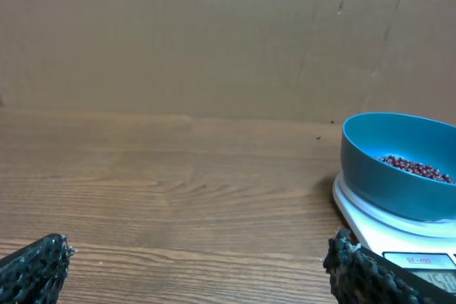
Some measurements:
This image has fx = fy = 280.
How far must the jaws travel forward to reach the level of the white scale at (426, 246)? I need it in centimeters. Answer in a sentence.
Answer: The approach depth from the fingertips to the white scale at (426, 246) is about 13.9 centimeters.
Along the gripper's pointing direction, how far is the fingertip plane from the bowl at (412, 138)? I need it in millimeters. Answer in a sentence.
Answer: Measured along the approach axis, the fingertips are short of the bowl at (412, 138) by 274 millimeters.
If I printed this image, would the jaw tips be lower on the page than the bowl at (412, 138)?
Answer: Yes.
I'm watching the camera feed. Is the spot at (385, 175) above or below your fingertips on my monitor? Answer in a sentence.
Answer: In the image, the spot at (385, 175) is above the fingertips.
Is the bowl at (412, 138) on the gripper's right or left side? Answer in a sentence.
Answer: For alignment with the bowl at (412, 138), the direction of travel is right.
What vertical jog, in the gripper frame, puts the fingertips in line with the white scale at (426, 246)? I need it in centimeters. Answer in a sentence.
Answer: In the end effector's frame, the vertical correction needed to align with the white scale at (426, 246) is 13.7 centimeters down.
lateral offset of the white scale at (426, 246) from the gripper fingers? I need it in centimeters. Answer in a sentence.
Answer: Relative to the jaws, the side-to-side position of the white scale at (426, 246) is 23.3 centimeters to the right.
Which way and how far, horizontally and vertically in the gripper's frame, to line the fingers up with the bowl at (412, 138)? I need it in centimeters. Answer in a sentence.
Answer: Aligning the claw with the bowl at (412, 138) in the end effector's frame takes 28.9 centimeters to the right and 7.4 centimeters down.
